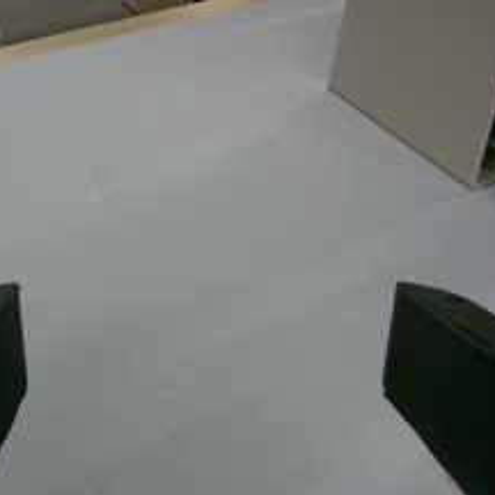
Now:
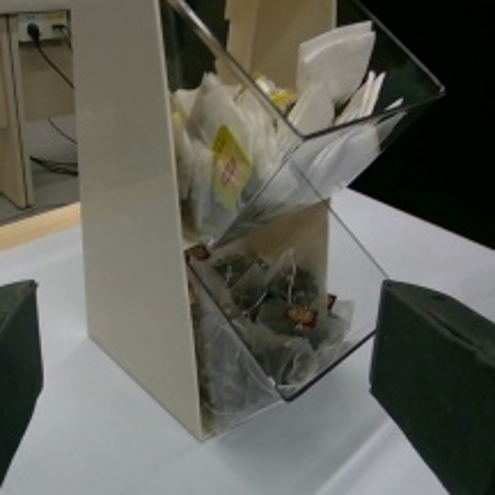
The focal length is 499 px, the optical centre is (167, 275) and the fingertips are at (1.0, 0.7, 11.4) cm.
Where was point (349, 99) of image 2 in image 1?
out of view
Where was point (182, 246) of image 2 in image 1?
out of view
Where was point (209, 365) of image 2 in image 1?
out of view
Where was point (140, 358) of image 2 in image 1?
[404, 99]
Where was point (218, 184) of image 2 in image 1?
out of view
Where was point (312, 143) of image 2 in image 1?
out of view
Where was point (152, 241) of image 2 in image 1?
out of view
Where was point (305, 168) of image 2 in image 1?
out of view
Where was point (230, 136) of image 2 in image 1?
out of view
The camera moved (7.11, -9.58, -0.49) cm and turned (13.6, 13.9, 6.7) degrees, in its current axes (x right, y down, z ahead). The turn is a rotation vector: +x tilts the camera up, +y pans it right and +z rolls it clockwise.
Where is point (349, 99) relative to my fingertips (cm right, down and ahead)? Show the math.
Same point in image 1: out of view, so can't triangulate
Estimated depth ~ 25.3 cm
Right of the camera = (x - centre x) * depth / focal length = (349 - 167) * 25.3 / 499 = 9.2 cm
Down from the camera = (y - centre y) * depth / focal length = (99 - 275) * 25.3 / 499 = -8.9 cm
Offset = (right, down, depth) - fingertips = (9.2, -8.9, 25.3) - (1.0, 0.7, 11.4) = (8.2, -9.6, 13.9) cm
Is that point where the fingertips would close? no
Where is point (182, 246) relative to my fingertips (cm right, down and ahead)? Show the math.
Same point in image 1: out of view, so can't triangulate
Estimated depth ~ 25.3 cm
Right of the camera = (x - centre x) * depth / focal length = (182 - 167) * 25.3 / 499 = 0.8 cm
Down from the camera = (y - centre y) * depth / focal length = (246 - 275) * 25.3 / 499 = -1.5 cm
Offset = (right, down, depth) - fingertips = (0.8, -1.5, 25.3) - (1.0, 0.7, 11.4) = (-0.2, -2.2, 13.9) cm
Is that point where the fingertips would close? no
